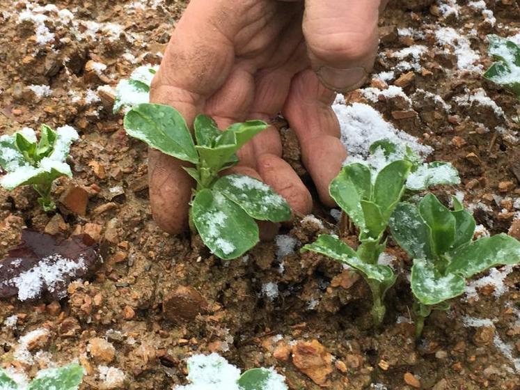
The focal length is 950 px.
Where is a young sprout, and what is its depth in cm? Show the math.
Position in the image: (377, 209)
Edge pixels: (373, 321), (401, 147)
Apparent size = sqrt((401 - 373)^2 + (321 - 147)^2) = 176 px
True size ≈ 6.3 cm
Depth = focal length * true size / apparent size = 950 * 6.3 / 176 = 34.0 cm
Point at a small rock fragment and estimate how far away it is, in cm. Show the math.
Position in the image: (312, 360)
Edge pixels: (297, 342), (326, 378)
Apparent size = sqrt((326 - 297)^2 + (378 - 342)^2) = 46 px
True size ≈ 1.7 cm
Depth = focal length * true size / apparent size = 950 * 1.7 / 46 = 35.1 cm
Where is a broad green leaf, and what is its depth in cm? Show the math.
Position in the image: (349, 258)
Edge pixels: (314, 241), (392, 279)
Apparent size = sqrt((392 - 314)^2 + (279 - 241)^2) = 87 px
True size ≈ 3.0 cm
Depth = focal length * true size / apparent size = 950 * 3.0 / 87 = 32.8 cm
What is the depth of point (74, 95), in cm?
42.9
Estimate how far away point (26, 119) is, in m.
0.416
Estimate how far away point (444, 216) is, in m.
0.331
